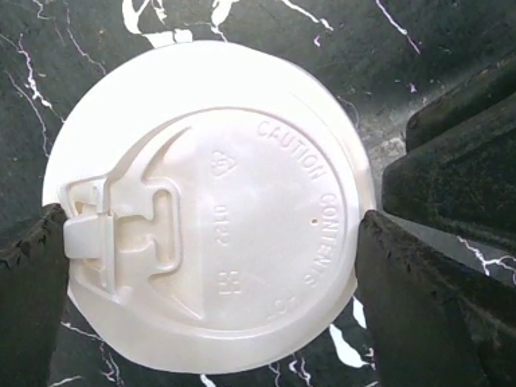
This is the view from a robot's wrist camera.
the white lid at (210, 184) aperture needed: 7.8 centimeters
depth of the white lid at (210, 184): 14.4 centimeters
